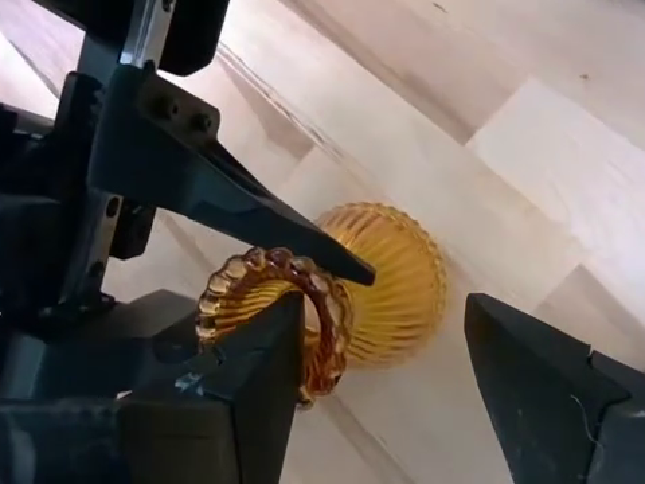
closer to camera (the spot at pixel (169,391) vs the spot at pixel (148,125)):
the spot at pixel (169,391)
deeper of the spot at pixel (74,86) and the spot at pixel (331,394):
the spot at pixel (331,394)
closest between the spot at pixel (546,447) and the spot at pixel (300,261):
the spot at pixel (546,447)
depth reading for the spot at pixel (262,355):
7 centimetres
